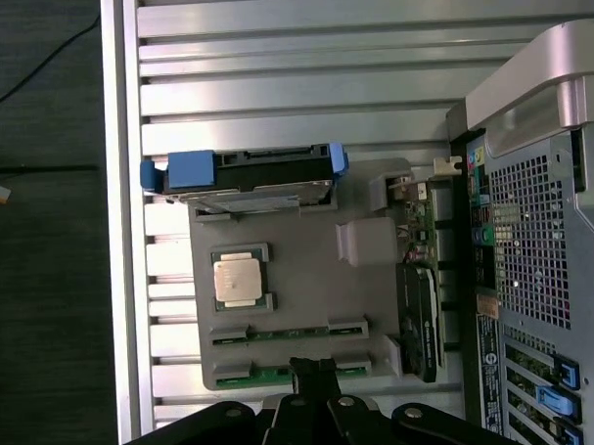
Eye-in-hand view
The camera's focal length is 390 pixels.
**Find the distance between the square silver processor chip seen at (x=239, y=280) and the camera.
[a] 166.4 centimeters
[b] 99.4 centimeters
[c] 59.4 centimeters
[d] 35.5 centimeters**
d

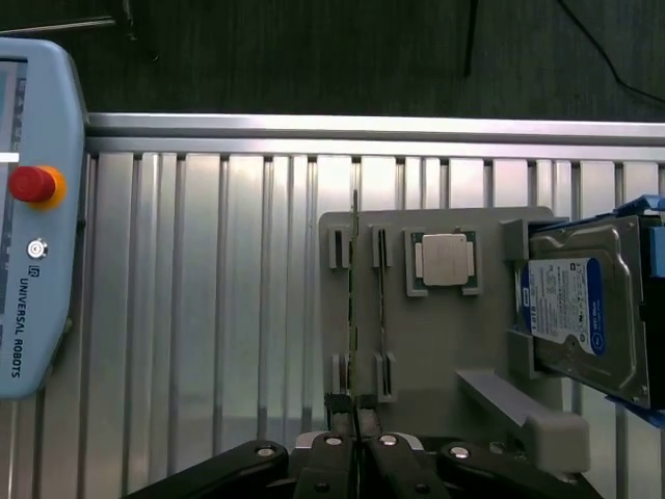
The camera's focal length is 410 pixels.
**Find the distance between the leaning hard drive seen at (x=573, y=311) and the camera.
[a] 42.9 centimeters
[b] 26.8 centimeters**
b

